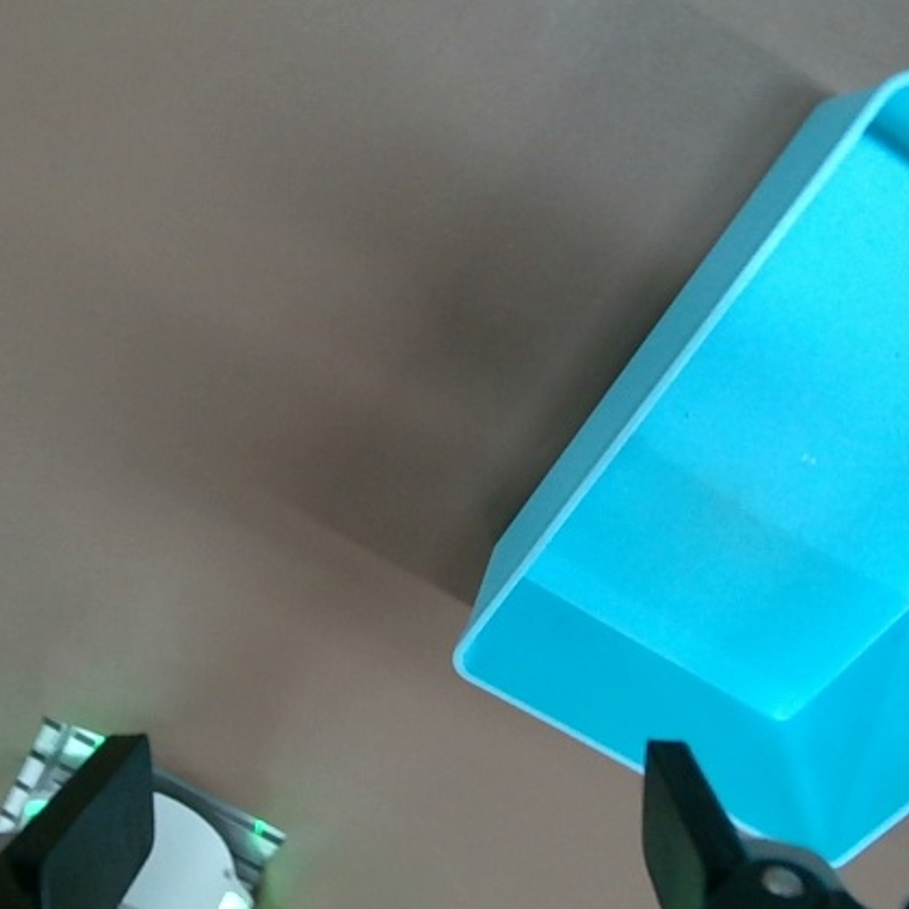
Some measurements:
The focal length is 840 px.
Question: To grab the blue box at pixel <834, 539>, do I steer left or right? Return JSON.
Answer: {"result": "right"}

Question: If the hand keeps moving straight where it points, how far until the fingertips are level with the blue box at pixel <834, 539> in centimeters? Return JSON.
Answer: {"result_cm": 30.5}

